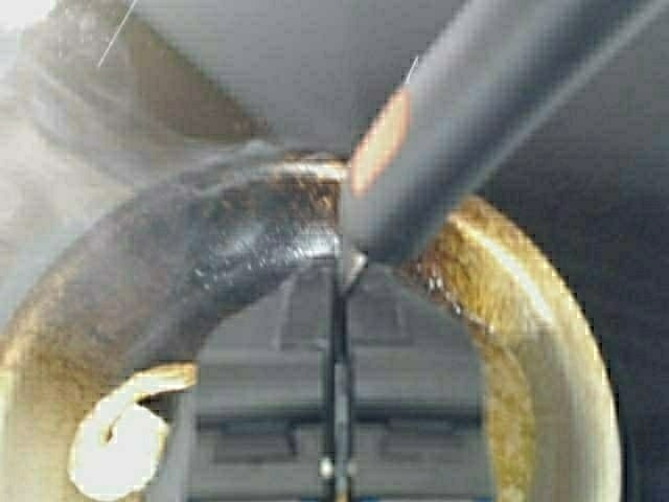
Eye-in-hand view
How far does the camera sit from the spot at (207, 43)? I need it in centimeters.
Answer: 30.1cm
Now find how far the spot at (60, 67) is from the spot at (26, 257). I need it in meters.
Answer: 0.110m
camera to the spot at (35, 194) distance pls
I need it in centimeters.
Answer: 31.5cm
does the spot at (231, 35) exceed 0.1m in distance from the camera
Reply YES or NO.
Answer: YES
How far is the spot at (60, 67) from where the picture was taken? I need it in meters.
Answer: 0.350m
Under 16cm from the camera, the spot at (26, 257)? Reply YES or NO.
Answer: NO
